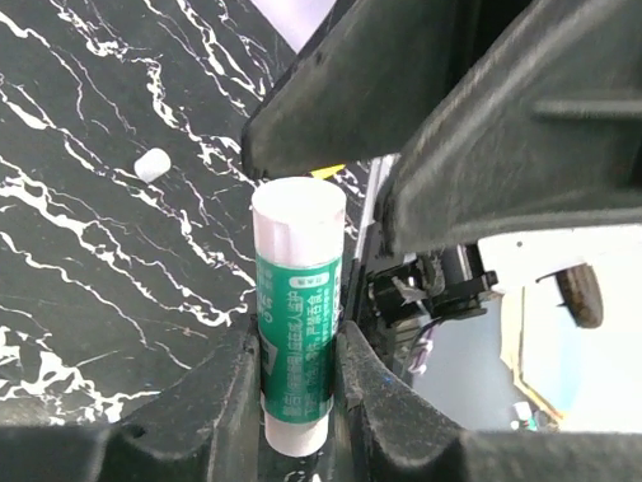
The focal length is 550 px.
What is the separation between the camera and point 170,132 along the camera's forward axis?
47.7cm

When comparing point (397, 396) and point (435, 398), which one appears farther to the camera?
point (435, 398)

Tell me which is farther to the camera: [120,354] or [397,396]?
[120,354]

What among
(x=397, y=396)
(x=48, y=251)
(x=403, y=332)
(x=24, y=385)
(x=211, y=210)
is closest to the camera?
(x=397, y=396)

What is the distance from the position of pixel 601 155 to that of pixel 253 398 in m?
0.089

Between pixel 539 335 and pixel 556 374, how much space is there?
7.4 centimetres

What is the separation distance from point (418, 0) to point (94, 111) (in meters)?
0.351

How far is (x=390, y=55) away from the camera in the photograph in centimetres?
13.6

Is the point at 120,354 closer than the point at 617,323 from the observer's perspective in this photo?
Yes

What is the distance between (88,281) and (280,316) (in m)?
0.288

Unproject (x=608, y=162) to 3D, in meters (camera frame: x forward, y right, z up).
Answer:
(0.122, 0.063, 0.017)

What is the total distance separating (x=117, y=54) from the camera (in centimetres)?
46.1

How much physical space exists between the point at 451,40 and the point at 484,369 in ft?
2.410

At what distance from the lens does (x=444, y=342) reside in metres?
0.735

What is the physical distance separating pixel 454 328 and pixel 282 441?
2.191 feet

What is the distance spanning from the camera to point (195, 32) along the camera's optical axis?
552 mm

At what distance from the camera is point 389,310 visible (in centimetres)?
60.7

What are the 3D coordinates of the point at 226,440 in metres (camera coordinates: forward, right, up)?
(0.069, -0.012, -0.026)

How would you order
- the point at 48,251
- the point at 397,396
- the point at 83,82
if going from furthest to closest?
the point at 83,82 → the point at 48,251 → the point at 397,396

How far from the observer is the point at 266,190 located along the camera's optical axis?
0.116 m

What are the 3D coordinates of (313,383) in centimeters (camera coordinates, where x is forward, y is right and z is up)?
(13.1, -0.2, -3.4)

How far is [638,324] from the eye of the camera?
88.11 inches

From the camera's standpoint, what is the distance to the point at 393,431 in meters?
0.074
